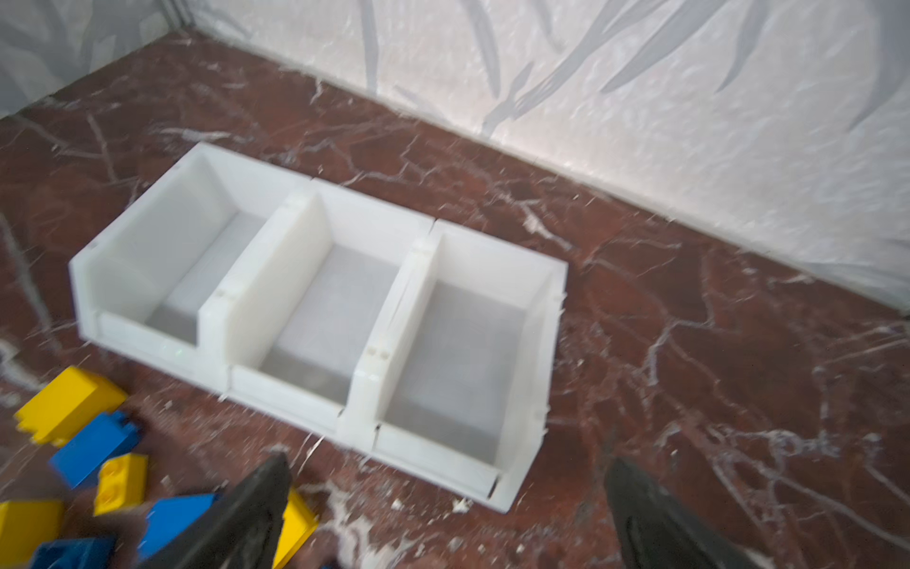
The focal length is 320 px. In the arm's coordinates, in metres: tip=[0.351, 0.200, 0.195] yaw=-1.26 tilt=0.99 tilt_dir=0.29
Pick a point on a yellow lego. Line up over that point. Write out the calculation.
Yellow lego: pixel (80, 396)
Where the gripper would land: (437, 477)
Error right in the picture ≈ -0.270 m
Error up in the picture ≈ 0.047 m
Picture right, in the arm's axes = (cos(yaw), sin(yaw)) = (cos(-1.26), sin(-1.26)) = (0.306, -0.952)
Picture up, in the arm's axes = (-sin(yaw), cos(yaw)) = (0.952, 0.306)
Move = error right × picture right + error up × picture up = -0.270 × (0.306, -0.952) + 0.047 × (0.952, 0.306) = (-0.038, 0.271) m
New position = tip + move = (0.351, 0.200) + (-0.038, 0.271) = (0.313, 0.471) m
Distance to move = √((-0.038)² + 0.271²) = 0.274 m
Lined up before moving (within 0.02 m)? 0.274 ≥ 0.02, so no
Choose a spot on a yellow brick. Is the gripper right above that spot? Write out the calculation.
Yellow brick: pixel (121, 477)
Where the gripper would land: (437, 477)
Error right in the picture ≈ -0.227 m
Error up in the picture ≈ -0.003 m
Picture right, in the arm's axes = (cos(yaw), sin(yaw)) = (cos(-1.26), sin(-1.26)) = (0.306, -0.952)
Picture up, in the arm's axes = (-sin(yaw), cos(yaw)) = (0.952, 0.306)
Move = error right × picture right + error up × picture up = -0.227 × (0.306, -0.952) + (-0.003) × (0.952, 0.306) = (-0.072, 0.215) m
New position = tip + move = (0.351, 0.200) + (-0.072, 0.215) = (0.279, 0.415) m
Distance to move = √((-0.072)² + 0.215²) = 0.227 m
Lined up (within 0.02 m)? 0.227 ≥ 0.02, so no
